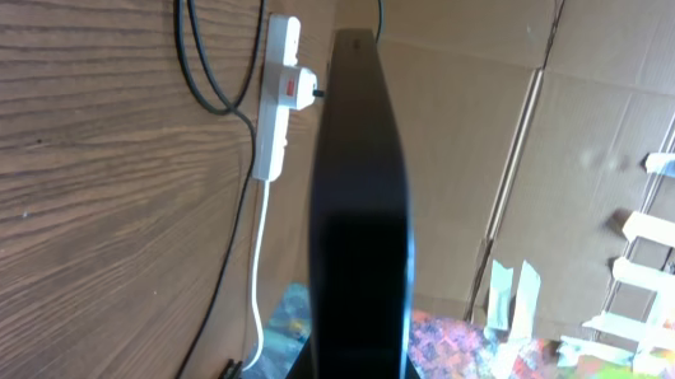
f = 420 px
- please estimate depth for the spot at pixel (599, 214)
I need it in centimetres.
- Approx. 88.2 cm
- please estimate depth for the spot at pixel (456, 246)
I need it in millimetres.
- Approx. 946 mm
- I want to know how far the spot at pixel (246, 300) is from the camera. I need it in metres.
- Approx. 0.631 m
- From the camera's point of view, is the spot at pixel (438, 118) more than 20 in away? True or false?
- True
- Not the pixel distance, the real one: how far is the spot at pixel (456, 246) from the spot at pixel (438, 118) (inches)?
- Approx. 11.7 in
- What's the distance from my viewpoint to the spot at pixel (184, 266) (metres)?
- Approx. 0.402 m
